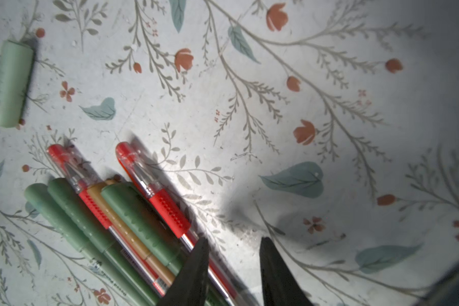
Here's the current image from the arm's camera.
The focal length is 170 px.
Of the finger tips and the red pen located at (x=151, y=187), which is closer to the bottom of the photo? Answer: The finger tips.
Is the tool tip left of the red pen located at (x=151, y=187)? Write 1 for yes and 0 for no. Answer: 0
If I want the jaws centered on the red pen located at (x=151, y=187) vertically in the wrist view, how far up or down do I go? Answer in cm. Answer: 2.1 cm up.
